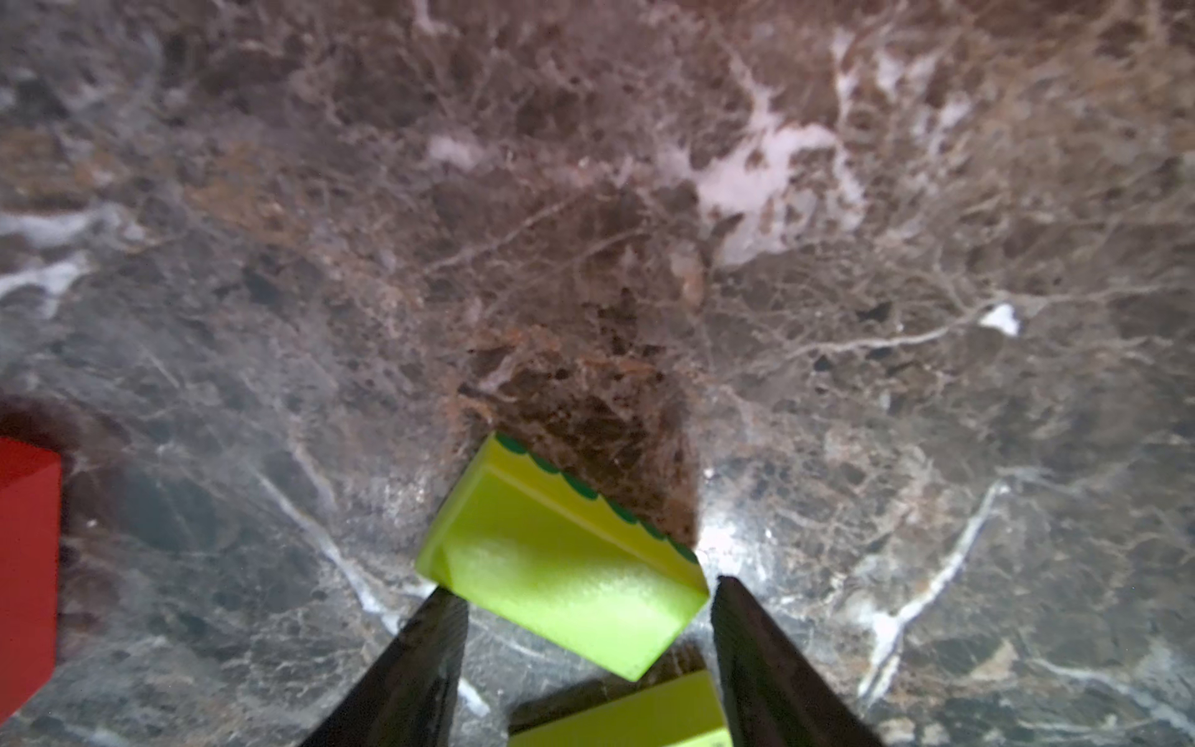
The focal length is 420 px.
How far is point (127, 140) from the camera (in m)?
0.072
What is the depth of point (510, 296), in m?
0.084
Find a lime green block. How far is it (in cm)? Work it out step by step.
Position in the image: (537, 548)
Endpoints: (449, 495), (676, 636)
Span in the image = √((676 − 449)² + (636 − 495)²) = 267 px
Real span ≈ 5.8 cm
Distance = focal length × real span / span in the image = 420 × 5.8 / 267 = 9.1 cm
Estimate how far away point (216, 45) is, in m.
0.069
